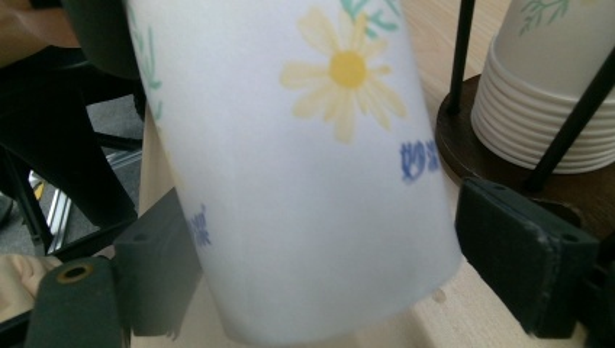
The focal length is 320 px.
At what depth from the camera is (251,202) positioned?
6.8 cm

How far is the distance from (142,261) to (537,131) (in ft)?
0.54

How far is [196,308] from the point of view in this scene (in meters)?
0.16

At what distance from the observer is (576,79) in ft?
0.39

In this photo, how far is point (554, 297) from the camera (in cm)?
6.4

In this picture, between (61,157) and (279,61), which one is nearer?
(279,61)

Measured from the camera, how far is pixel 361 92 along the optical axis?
67mm

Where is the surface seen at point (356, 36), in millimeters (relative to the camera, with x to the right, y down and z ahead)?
(10, -29, 66)

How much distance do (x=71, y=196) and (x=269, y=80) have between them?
1.382 feet

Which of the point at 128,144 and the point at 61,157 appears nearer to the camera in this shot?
the point at 61,157

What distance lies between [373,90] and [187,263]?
0.06 metres

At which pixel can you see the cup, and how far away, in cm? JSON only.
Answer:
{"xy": [305, 180], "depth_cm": 6.6}

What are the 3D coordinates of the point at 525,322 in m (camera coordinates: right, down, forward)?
(0.049, 0.033, 0.070)

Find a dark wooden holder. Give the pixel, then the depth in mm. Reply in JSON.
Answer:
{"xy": [470, 145], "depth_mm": 178}

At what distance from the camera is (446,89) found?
8.90 inches

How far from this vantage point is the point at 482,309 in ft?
0.45

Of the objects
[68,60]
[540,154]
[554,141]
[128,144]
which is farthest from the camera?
[128,144]

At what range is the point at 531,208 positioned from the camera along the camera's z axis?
0.249 feet
